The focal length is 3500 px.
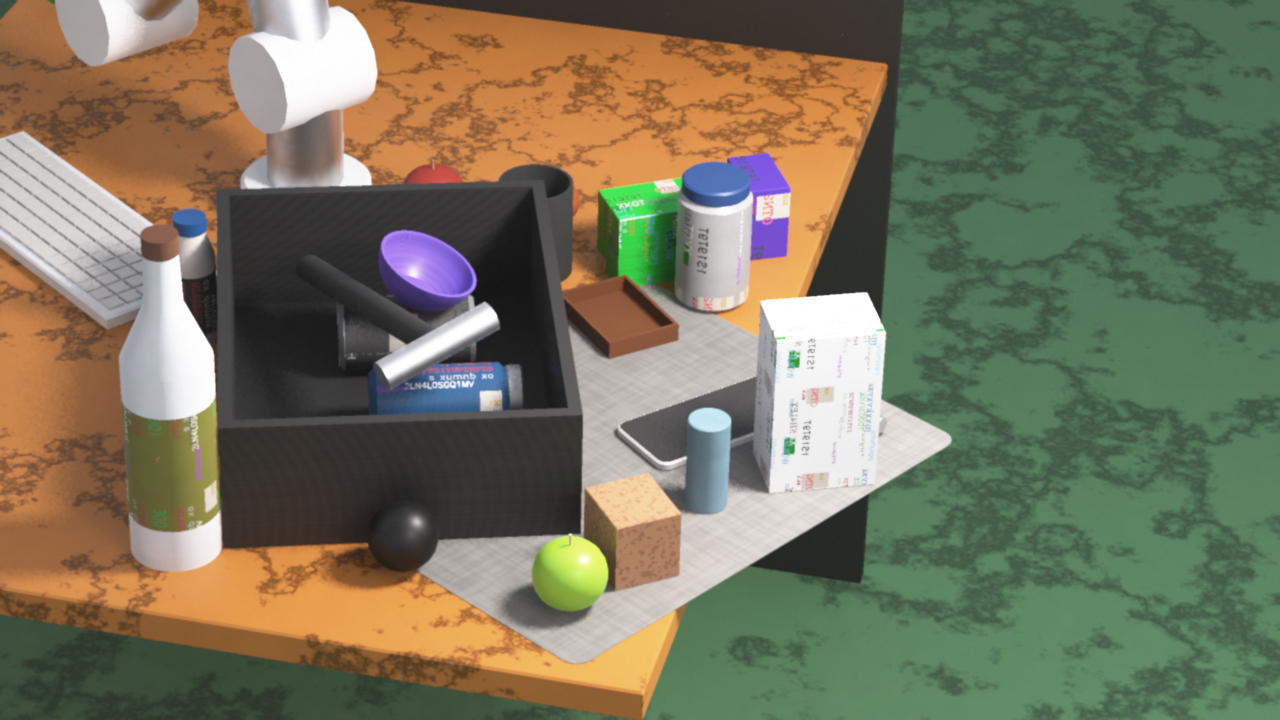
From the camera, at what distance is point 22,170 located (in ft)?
11.25

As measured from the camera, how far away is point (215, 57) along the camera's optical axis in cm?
368.2

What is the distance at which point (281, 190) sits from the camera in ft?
10.49

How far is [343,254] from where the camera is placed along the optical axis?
3233mm

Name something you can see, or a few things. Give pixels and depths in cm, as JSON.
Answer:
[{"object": "bowl", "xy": [424, 271], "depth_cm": 315.1}, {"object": "box", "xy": [633, 530], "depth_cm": 286.0}]

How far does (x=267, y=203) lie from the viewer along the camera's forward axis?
3.20 m

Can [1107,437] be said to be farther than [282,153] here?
Yes

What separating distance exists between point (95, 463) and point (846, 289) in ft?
3.61

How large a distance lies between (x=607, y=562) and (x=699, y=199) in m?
0.45

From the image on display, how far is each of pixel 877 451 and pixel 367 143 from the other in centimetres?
73.0

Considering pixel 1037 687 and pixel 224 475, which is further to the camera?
pixel 1037 687

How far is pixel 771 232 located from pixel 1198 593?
97.6 centimetres

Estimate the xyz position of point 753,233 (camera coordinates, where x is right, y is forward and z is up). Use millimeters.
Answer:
(108, 3333, 121)

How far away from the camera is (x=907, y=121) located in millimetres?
5034

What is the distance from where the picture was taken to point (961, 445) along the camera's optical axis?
4316 mm

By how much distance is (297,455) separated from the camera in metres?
2.88

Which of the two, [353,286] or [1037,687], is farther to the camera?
[1037,687]

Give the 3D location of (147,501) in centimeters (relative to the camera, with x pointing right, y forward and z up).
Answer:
(-40.3, 286.2, -11.6)
